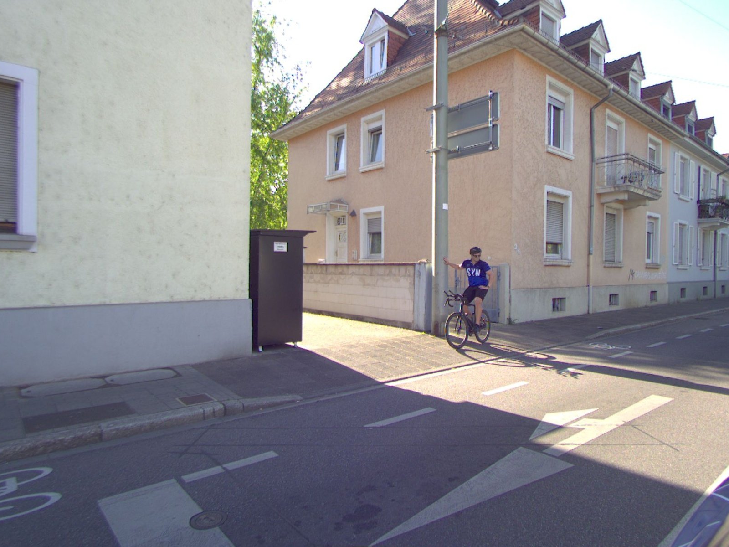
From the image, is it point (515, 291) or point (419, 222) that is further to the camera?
point (419, 222)

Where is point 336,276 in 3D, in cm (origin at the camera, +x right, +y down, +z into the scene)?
(-78, 9, 1241)

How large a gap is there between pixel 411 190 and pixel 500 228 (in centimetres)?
362

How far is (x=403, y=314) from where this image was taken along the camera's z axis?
10438mm

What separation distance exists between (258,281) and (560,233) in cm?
1050

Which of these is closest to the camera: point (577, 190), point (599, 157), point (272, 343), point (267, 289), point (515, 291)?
point (267, 289)

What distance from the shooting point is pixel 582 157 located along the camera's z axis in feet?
47.7

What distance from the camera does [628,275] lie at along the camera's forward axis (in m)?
17.2

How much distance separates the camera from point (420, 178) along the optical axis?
14613mm

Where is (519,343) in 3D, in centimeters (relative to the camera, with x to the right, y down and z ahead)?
(317, 137, 931)

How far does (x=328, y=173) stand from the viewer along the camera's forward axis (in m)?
18.4

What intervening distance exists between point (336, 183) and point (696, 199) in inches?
728

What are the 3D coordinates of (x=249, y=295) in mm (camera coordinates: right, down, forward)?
(-1931, 357, 7552)

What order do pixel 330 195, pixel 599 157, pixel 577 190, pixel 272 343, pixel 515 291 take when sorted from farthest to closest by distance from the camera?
pixel 330 195, pixel 599 157, pixel 577 190, pixel 515 291, pixel 272 343

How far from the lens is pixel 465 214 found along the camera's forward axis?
524 inches

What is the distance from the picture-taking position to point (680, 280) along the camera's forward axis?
69.5 feet

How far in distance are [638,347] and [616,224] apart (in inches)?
366

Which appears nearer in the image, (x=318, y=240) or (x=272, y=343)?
(x=272, y=343)

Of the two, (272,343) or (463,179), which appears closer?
(272,343)

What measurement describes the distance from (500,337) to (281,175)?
23041mm

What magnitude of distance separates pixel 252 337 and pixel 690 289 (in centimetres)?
2319

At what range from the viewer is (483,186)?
12.8 metres

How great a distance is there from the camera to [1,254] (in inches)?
205
